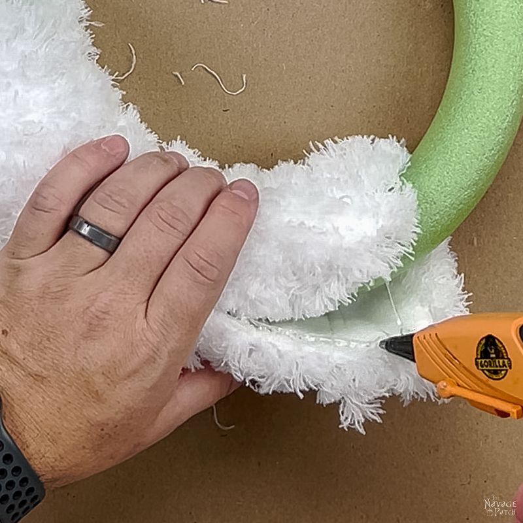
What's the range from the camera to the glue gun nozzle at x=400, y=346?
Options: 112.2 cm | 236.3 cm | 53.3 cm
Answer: 53.3 cm
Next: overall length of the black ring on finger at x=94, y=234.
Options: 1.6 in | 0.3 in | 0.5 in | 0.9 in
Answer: 0.9 in
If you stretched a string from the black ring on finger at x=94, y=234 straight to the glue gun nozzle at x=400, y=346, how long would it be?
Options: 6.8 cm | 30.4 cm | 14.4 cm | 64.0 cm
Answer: 14.4 cm
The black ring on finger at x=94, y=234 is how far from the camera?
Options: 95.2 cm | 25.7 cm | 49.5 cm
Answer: 49.5 cm
